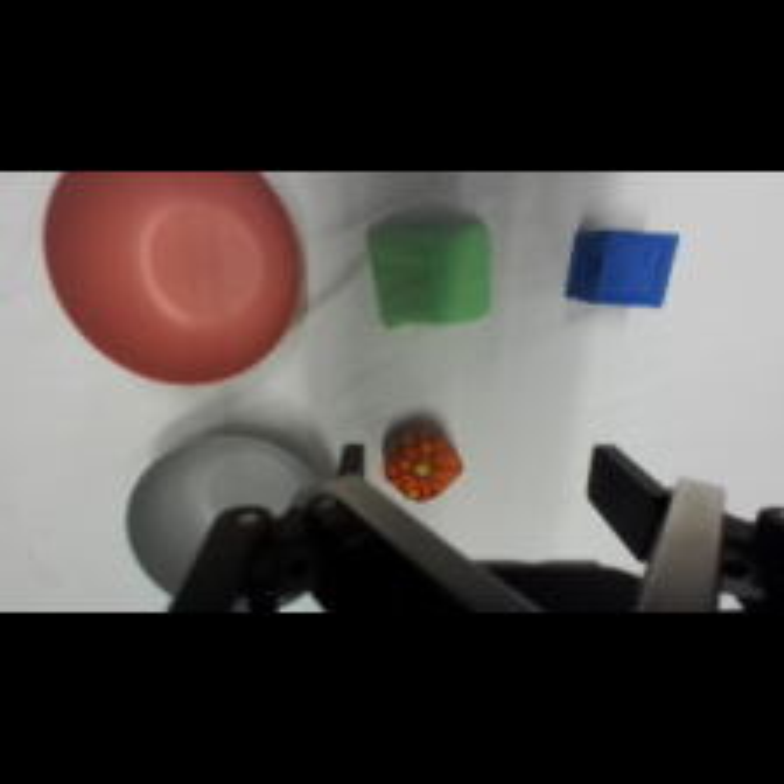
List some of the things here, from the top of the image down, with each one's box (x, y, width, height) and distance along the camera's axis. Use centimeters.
red bowl: [46, 172, 255, 213], 35.0 cm
green block: [368, 220, 126, 109], 32.6 cm
blue cube: [567, 231, 112, 77], 31.8 cm
orange patterned ball: [385, 427, 77, 77], 35.9 cm
gray bowl: [126, 438, 192, 157], 39.1 cm

